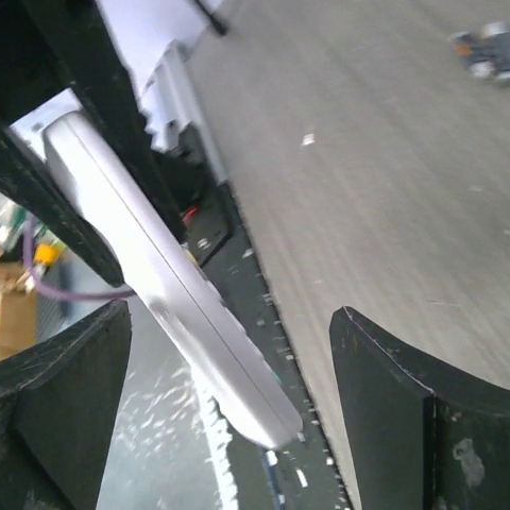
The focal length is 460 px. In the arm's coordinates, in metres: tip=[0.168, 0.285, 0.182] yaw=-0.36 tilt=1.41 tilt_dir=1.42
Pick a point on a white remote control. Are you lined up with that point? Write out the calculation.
White remote control: pixel (163, 276)
Spot straight below the gripper: (230, 308)
Offset right in the image: about 0.000 m
Offset up in the image: about 0.004 m
Image right, in the arm's axes = (cos(yaw), sin(yaw)) = (cos(-0.36), sin(-0.36)) = (0.936, -0.352)
Image up, in the arm's axes = (-sin(yaw), cos(yaw)) = (0.352, 0.936)
Move = offset right * image right + offset up * image up = 0.000 * (0.936, -0.352) + 0.004 * (0.352, 0.936) = (0.001, 0.004) m
New position = tip + move = (0.168, 0.285) + (0.001, 0.004) = (0.169, 0.289) m
Length of the move = sqrt(0.001^2 + 0.004^2) = 0.004 m
Lined up (within 0.02 m)? 0.004 < 0.02, so yes
